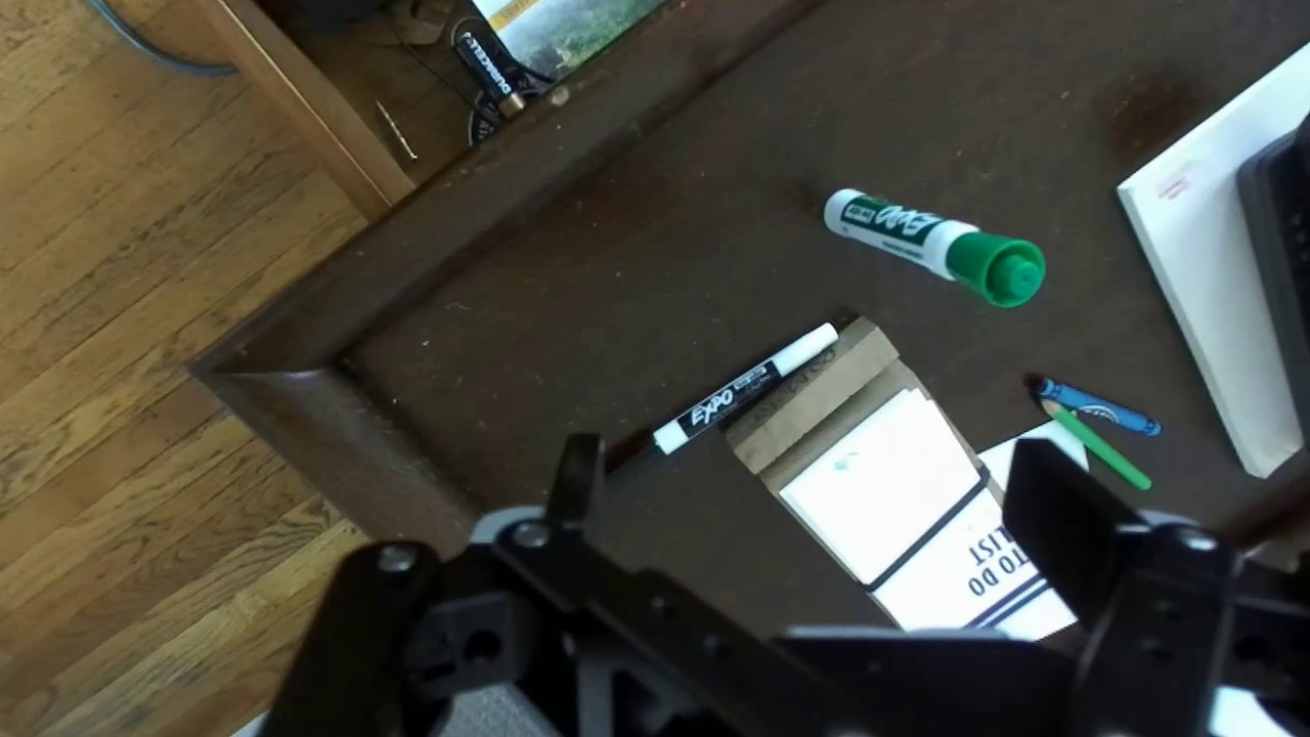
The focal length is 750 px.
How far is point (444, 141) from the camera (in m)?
0.374
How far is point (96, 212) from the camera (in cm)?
86.0
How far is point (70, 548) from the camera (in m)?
0.998
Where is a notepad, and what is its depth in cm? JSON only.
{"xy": [885, 491], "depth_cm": 33.4}
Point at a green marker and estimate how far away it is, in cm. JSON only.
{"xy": [901, 234], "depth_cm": 24.7}
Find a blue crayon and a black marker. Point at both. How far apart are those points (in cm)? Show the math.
Blue crayon: pixel (1100, 405), depth ≈ 35.8 cm
Black marker: pixel (746, 389), depth ≈ 32.2 cm
Difference in the image plane ≈ 17.3 cm
Depth difference = 35.8 - 32.2 = 3.6 cm
Straight-line distance = √(difference in the image plane² + depth difference²) = √(17.3² + 3.6²) = 17.7 cm
